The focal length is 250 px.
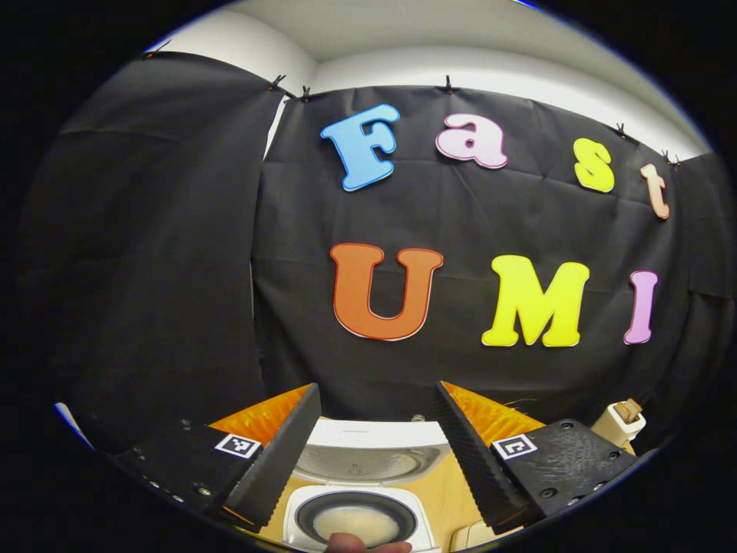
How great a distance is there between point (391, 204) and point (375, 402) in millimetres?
680

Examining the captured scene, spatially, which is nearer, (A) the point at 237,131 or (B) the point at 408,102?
(A) the point at 237,131

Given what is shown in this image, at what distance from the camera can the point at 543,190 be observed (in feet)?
1.81

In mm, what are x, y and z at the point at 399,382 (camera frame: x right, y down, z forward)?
(87, 353, 657)

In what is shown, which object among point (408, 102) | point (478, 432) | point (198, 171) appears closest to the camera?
point (478, 432)

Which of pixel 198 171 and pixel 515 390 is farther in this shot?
pixel 515 390

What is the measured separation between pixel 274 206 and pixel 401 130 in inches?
19.66

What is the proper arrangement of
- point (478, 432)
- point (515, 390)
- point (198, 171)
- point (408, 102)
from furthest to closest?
point (408, 102)
point (515, 390)
point (198, 171)
point (478, 432)

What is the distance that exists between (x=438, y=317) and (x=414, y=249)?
0.736ft

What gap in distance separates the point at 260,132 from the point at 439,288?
0.84 meters

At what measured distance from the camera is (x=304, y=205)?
2.386ft

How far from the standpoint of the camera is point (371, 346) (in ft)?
2.23

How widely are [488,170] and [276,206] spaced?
672mm

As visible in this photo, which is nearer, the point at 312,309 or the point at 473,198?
the point at 473,198

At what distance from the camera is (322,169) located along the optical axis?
719mm

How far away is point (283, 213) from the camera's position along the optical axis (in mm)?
731

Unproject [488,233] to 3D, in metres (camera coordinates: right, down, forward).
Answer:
(0.333, -0.139, 0.616)

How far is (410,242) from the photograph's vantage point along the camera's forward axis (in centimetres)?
66.8

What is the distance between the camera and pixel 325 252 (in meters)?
0.72

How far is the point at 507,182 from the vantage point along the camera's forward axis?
586 millimetres

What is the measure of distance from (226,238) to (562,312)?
1.03 metres

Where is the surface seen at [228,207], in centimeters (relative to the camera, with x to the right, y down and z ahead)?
(-42.4, -23.3, 62.6)

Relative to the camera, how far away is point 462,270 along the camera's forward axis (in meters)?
0.64
